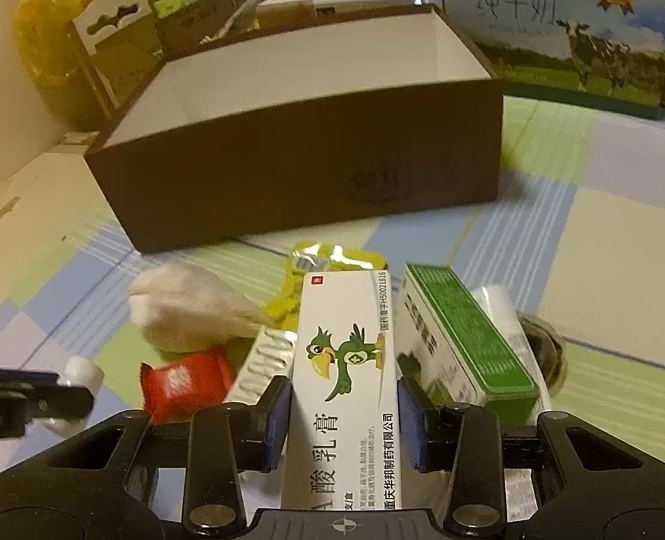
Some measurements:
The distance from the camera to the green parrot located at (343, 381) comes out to 14.3 centimeters.
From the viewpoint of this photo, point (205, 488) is 6.4 centimeters away.
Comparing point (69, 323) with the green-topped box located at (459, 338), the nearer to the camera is the green-topped box located at (459, 338).
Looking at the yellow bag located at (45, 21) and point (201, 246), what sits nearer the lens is point (201, 246).
